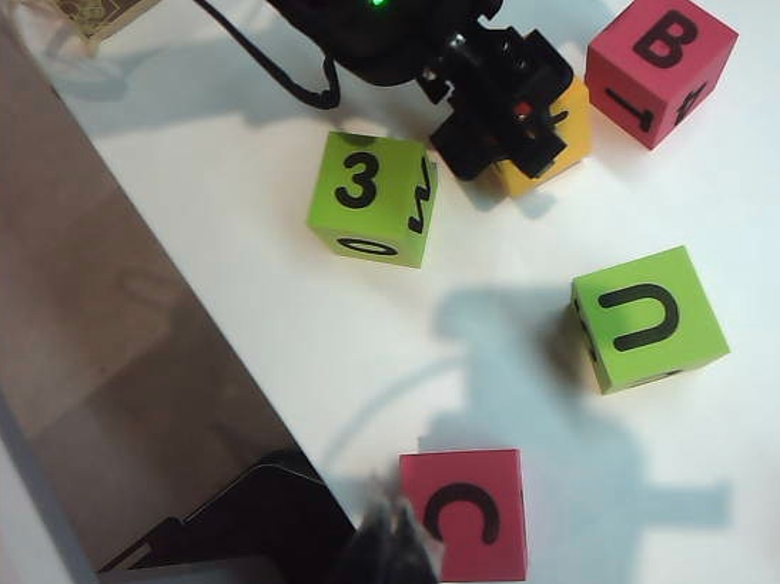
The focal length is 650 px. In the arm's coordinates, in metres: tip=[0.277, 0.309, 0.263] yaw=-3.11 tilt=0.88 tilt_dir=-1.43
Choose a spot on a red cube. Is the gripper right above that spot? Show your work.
Red cube: pixel (464, 494)
Going straight down, the gripper lands at: (486, 500)
Gap right in the image ~ -0.010 m
Gap up in the image ~ 0.001 m
Image right, in the arm's axes = (cos(yaw), sin(yaw)) = (cos(-3.11), sin(-3.11)) = (-1.000, -0.032)
Image up, in the arm's axes = (-sin(yaw), cos(yaw)) = (0.032, -1.000)
Move = gap right * image right + gap up * image up = -0.010 * (-1.000, -0.032) + 0.001 * (0.032, -1.000) = (0.010, -0.001) m
Target = tip + move = (0.277, 0.309) + (0.010, -0.001) = (0.287, 0.308) m
Distance to move = sqrt(0.010**2 + (-0.001)**2) = 0.010 m
Lined up (within 0.02 m)? 0.010 < 0.02, so yes
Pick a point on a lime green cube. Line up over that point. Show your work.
Lime green cube: pixel (372, 205)
Going straight down, the gripper lands at: (486, 500)
Gap right in the image ~ -0.056 m
Gap up in the image ~ 0.133 m
Image right, in the arm's axes = (cos(yaw), sin(yaw)) = (cos(-3.11), sin(-3.11)) = (-1.000, -0.032)
Image up, in the arm's axes = (-sin(yaw), cos(yaw)) = (0.032, -1.000)
Move = gap right * image right + gap up * image up = -0.056 * (-1.000, -0.032) + 0.133 * (0.032, -1.000) = (0.060, -0.131) m
Target = tip + move = (0.277, 0.309) + (0.060, -0.131) = (0.337, 0.178) m
Distance to move = sqrt(0.060**2 + (-0.131)**2) = 0.144 m
Already lined up (within 0.02 m)? 0.144 >= 0.02, so no
